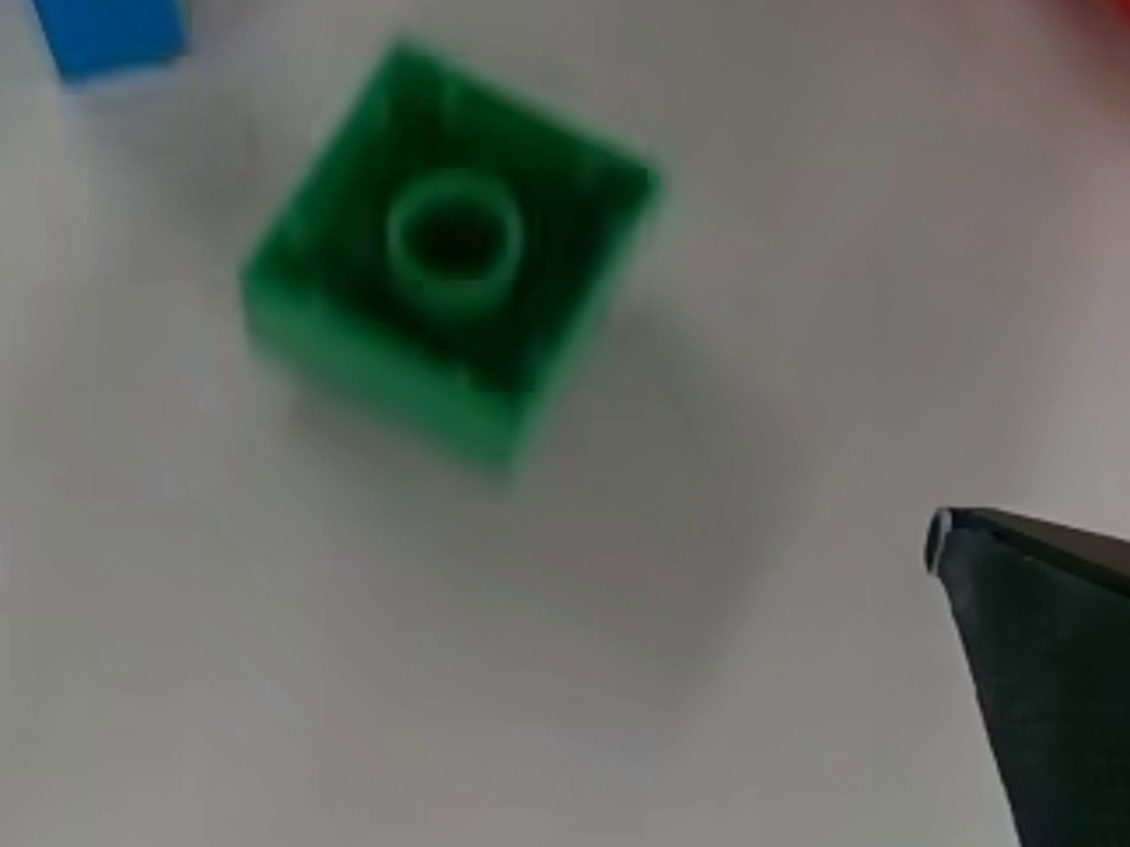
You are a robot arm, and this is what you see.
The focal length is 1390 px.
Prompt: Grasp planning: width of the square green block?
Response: 3.2 centimetres or so.

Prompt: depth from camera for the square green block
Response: 14.1 centimetres.

